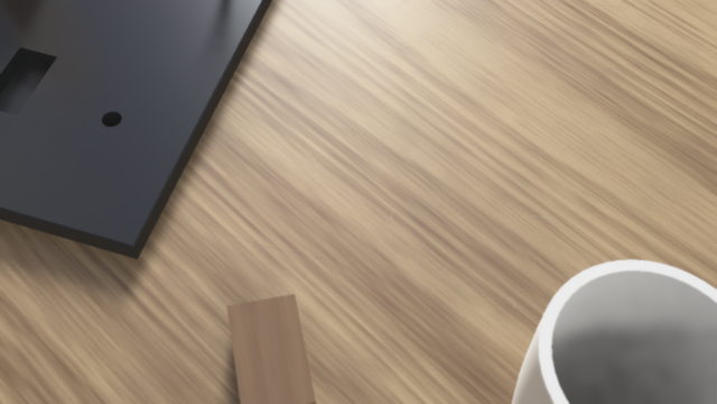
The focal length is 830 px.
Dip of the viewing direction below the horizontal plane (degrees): 56
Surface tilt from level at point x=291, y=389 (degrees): 0
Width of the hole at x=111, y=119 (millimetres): 7
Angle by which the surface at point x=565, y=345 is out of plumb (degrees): 5
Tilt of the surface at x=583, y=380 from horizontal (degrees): 81
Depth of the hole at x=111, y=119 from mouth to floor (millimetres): 7
